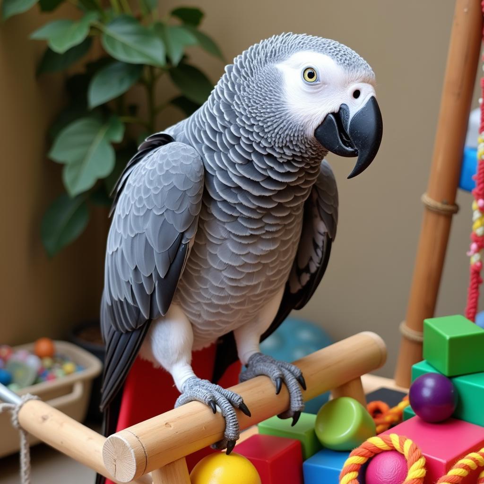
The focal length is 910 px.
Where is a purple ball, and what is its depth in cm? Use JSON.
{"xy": [433, 397], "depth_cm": 58.8}
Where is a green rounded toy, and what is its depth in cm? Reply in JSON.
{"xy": [343, 424], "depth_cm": 61.0}
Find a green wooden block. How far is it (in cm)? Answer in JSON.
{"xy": [294, 431], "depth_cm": 61.9}
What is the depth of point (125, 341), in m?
0.63
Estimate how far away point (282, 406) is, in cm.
61.1
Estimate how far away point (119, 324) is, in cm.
62.9
